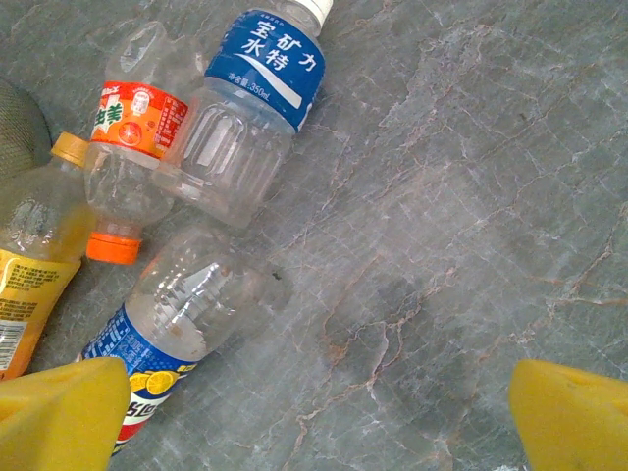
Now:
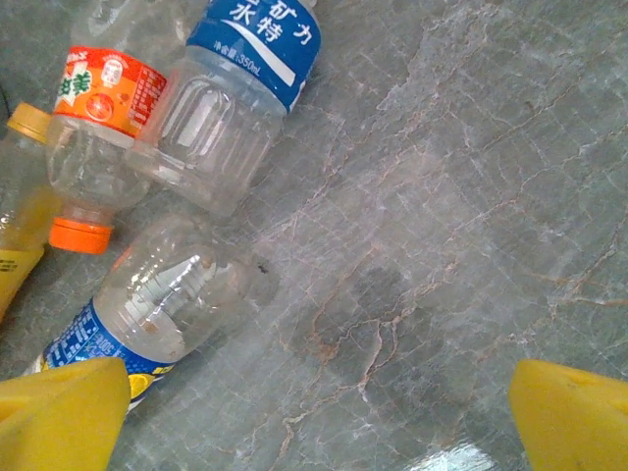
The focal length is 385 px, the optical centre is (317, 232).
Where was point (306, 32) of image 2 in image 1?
[311, 60]
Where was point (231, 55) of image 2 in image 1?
[243, 84]
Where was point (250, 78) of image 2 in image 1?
[261, 104]
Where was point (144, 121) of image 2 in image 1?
[168, 144]
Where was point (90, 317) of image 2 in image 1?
[122, 319]
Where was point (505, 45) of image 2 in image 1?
[498, 62]
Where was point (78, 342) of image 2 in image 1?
[112, 342]
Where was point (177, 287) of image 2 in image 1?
[198, 292]
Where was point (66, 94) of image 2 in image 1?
[101, 123]
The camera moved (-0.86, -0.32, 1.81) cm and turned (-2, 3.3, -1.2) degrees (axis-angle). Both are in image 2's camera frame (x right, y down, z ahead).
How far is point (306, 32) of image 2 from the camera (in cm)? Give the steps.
Match in image 1: (311, 60)
Lens distortion: small
Without the rotation = (311, 60) rotated by (2, -3.3, 1.2) degrees = (292, 43)
Shift in x = 292 - 306 = -14 px
Pixels from centre = 292 - 317 = -25 px
Depth = (focal length · move right - pixels from centre · move ahead) / shift = (385 · (-0.86) - (-25) · 1.81) / (-14) = (-331.1 - (-45.25)) / (-14) = -285.85 / (-14) = 20.4 cm
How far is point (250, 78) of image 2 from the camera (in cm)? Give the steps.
Match in image 1: (261, 104)
Lens distortion: small
Without the rotation = (261, 104) rotated by (2, -3.3, 1.2) degrees = (240, 86)
Shift in x = 240 - 250 = -10 px
Pixels from centre = 240 - 317 = -77 px
Depth = (focal length · move right - pixels from centre · move ahead) / shift = (385 · (-0.86) - (-77) · 1.81) / (-10) = (-331.1 - (-139.37)) / (-10) = -191.73 / (-10) = 19.2 cm
